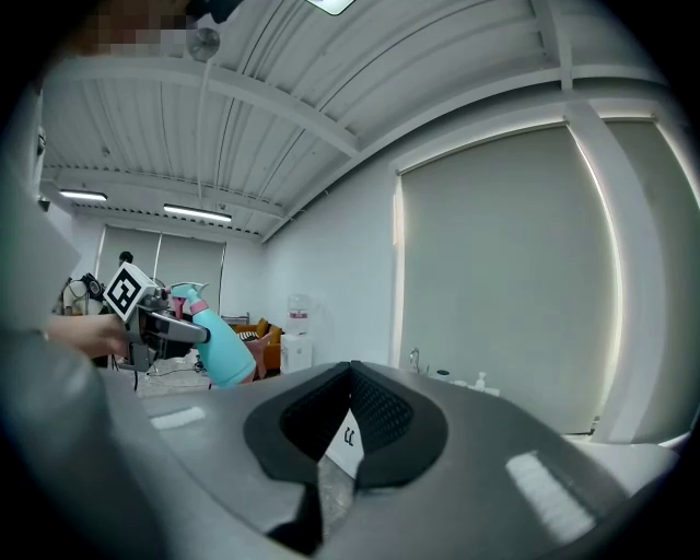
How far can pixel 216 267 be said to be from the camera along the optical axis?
143.07 inches

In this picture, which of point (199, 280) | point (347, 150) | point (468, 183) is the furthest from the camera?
point (199, 280)

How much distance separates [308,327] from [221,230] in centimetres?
386.2

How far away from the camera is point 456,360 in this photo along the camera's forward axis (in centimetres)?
93.7

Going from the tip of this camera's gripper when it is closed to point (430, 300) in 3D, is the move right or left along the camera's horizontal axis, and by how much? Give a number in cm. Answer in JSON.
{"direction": "right", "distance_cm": 59.9}

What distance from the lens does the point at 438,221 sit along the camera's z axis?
1149 millimetres

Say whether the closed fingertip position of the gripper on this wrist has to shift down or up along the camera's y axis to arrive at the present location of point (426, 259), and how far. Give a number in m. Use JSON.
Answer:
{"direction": "up", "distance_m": 0.191}

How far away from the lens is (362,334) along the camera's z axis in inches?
54.18

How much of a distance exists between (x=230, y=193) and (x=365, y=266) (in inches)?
99.07

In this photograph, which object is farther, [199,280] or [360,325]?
[199,280]

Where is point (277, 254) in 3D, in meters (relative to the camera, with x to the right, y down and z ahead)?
(-1.562, -0.505, 3.369)

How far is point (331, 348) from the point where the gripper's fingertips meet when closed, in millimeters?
1705

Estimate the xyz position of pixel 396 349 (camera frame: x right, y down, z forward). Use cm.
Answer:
(37.6, 58.1, 125.2)

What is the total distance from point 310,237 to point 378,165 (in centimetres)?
132.7

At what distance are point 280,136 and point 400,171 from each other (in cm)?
126.9

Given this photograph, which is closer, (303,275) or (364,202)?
(364,202)

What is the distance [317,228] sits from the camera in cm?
217.6

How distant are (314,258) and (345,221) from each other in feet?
2.206

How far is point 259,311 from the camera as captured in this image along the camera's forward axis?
407.6 centimetres

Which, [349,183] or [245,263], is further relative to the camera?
[245,263]

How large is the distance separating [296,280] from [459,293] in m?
2.135

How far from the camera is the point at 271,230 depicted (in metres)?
3.466

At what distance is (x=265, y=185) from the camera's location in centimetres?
210.6

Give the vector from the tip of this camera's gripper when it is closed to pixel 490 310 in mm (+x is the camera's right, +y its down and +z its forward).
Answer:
(882, 149, 733)

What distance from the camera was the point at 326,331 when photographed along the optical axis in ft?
5.773

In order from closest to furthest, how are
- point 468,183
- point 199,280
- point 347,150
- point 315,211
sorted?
point 468,183
point 347,150
point 315,211
point 199,280

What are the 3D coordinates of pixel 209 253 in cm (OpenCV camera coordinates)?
(-367.4, -64.3, 354.3)
